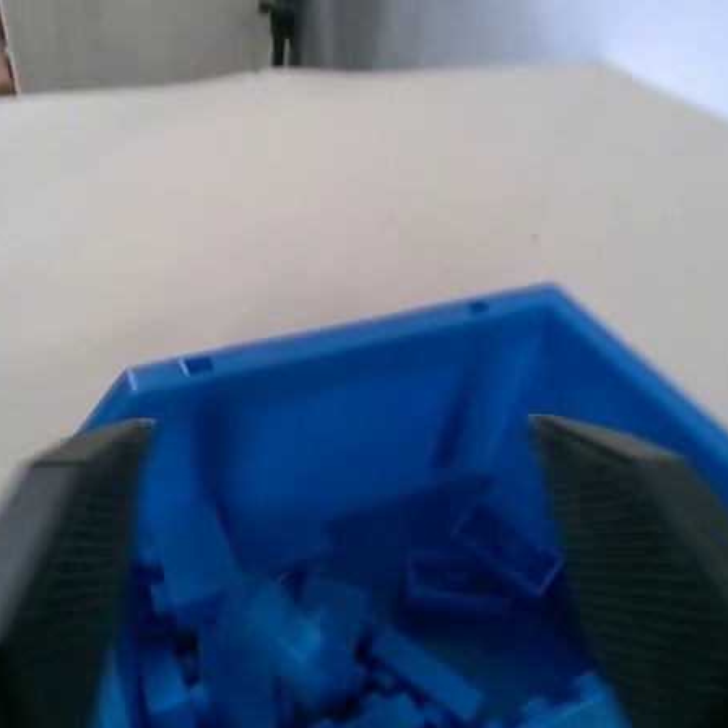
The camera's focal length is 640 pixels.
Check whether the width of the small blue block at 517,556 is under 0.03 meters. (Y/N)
Y
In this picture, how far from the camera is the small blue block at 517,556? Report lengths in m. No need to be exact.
Estimated at 0.21 meters.
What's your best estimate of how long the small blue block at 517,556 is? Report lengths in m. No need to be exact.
Estimated 0.03 meters.
